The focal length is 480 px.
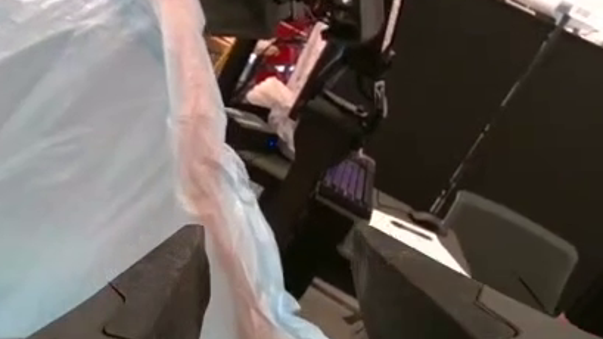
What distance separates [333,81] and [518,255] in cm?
143.9

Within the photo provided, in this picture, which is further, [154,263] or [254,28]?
[254,28]

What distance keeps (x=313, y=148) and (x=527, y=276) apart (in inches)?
55.69

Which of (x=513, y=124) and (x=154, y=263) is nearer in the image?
(x=154, y=263)

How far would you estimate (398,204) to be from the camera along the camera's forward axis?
1686mm

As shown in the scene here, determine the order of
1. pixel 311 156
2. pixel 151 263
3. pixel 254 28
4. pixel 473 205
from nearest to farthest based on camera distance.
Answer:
pixel 151 263
pixel 254 28
pixel 311 156
pixel 473 205

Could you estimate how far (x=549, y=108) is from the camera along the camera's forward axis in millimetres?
2571

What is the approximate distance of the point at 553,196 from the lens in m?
2.632

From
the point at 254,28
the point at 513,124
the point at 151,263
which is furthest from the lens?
the point at 513,124

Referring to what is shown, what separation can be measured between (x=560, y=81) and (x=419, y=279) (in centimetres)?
280.9

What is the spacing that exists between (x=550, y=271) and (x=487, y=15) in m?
1.384

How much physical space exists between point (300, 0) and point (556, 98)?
2.640 metres

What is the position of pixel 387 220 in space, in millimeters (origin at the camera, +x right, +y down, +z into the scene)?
(241, 148, 1435)

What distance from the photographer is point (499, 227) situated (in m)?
1.779

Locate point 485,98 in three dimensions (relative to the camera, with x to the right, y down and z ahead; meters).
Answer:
(0.936, -0.370, 2.597)

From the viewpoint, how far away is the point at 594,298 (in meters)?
0.711

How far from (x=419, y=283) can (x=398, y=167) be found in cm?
268.1

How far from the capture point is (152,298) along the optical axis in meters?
0.067

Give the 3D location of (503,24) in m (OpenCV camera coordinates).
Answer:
(1.007, -0.736, 2.548)

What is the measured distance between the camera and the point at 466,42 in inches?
101.04

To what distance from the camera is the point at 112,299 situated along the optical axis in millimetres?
66

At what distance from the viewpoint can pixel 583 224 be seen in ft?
8.639
